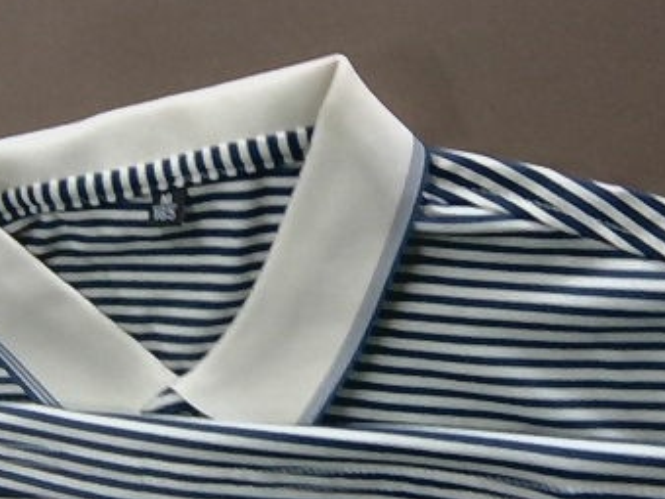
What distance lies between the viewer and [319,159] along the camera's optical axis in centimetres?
28.7

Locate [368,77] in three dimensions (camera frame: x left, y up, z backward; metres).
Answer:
(-0.012, 0.057, -0.298)

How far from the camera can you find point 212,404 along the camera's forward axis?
31.1cm

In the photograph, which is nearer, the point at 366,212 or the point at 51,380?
the point at 366,212

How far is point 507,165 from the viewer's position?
0.28 metres

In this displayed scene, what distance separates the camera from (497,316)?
284 millimetres

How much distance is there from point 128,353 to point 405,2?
156 mm

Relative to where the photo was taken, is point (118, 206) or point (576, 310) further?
point (118, 206)

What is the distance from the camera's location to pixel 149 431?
1.004ft

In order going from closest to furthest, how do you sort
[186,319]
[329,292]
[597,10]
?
1. [597,10]
2. [329,292]
3. [186,319]

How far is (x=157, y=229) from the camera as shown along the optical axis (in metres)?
0.32

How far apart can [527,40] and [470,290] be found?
80mm

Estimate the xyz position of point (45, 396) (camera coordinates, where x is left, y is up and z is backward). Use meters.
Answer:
(0.105, -0.054, -0.329)

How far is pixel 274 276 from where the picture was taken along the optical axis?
301 mm

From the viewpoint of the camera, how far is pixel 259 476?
0.978 feet

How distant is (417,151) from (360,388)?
0.08m

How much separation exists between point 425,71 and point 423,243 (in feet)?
0.18

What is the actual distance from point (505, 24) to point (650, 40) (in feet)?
0.14

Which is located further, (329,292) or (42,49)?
(42,49)

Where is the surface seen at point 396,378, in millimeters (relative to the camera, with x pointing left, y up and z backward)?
(-21, -42, -297)

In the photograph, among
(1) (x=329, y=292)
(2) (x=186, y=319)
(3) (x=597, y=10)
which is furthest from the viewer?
(2) (x=186, y=319)

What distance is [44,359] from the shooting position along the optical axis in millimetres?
331

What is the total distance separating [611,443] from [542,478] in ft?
0.07
